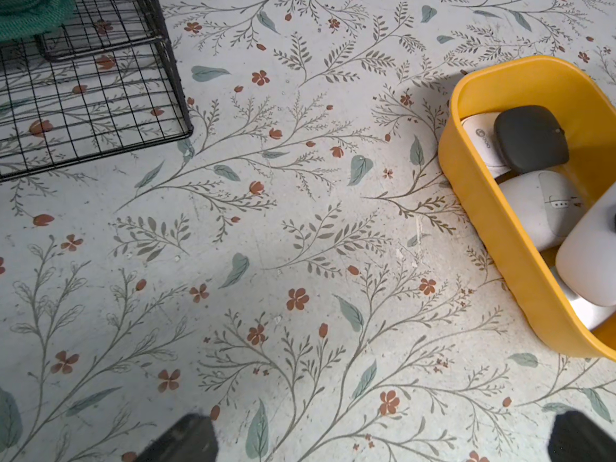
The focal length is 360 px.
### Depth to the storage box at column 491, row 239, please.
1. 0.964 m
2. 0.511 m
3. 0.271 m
3.

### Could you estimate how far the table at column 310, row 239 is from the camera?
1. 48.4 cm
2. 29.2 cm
2.

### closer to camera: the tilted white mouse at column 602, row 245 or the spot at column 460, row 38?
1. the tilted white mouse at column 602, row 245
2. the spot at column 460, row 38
1.

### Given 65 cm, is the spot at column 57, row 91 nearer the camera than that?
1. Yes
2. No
1.

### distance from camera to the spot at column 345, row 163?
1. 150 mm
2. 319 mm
2.

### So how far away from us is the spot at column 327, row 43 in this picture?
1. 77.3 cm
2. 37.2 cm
2.

